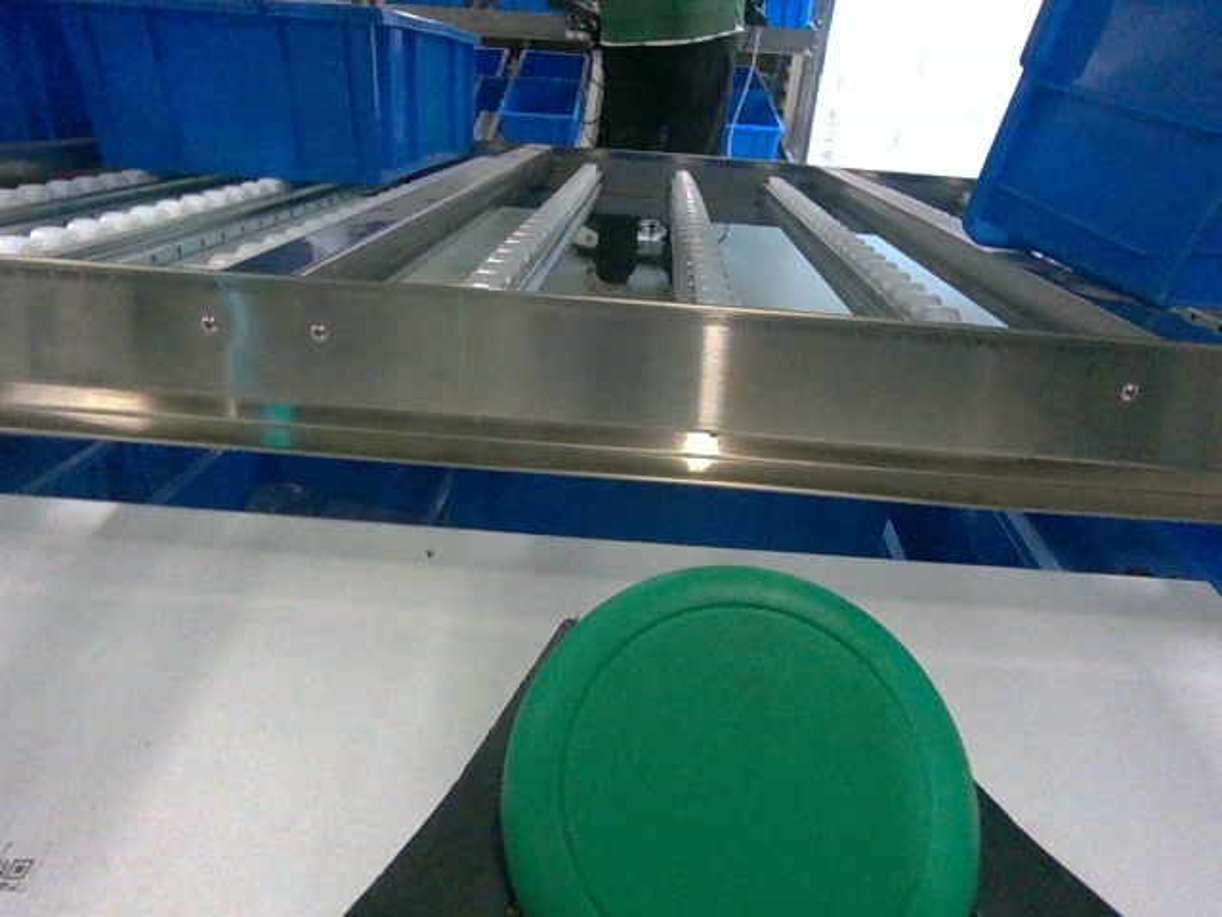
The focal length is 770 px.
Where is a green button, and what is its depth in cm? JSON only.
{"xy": [732, 746], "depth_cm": 6.5}
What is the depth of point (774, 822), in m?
0.06
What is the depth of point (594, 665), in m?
0.07
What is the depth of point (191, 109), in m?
0.80
